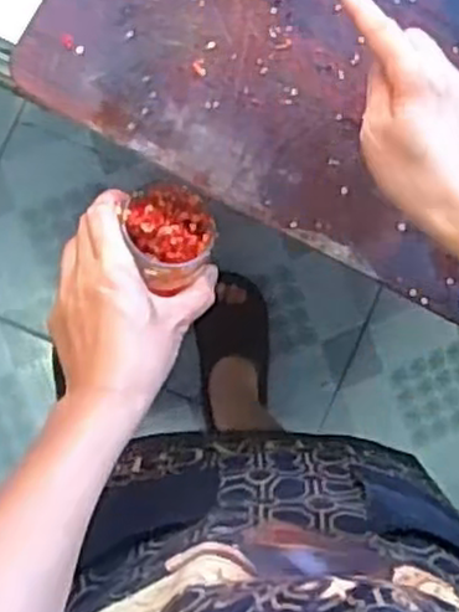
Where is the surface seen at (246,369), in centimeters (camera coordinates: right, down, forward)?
(2.7, 8.8, 131.0)

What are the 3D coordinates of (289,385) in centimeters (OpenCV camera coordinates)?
(9.3, 11.5, 134.1)

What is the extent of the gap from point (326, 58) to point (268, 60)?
3.7 centimetres

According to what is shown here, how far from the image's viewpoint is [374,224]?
543 mm

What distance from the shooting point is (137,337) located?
1.720 feet

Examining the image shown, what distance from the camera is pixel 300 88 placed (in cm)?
52.8

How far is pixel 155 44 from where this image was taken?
0.516 metres

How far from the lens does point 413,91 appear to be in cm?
43.1

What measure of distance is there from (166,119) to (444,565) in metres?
0.310

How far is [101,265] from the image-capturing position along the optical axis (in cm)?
53.0

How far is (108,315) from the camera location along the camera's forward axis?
1.725ft

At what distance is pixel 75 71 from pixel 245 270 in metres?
0.787

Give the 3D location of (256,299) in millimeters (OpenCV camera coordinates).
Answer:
(41, -13, 1301)

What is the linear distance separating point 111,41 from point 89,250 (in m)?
0.128

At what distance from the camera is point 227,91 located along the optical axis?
523 mm

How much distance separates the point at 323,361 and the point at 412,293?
31.96 inches

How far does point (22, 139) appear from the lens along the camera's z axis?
1.295m
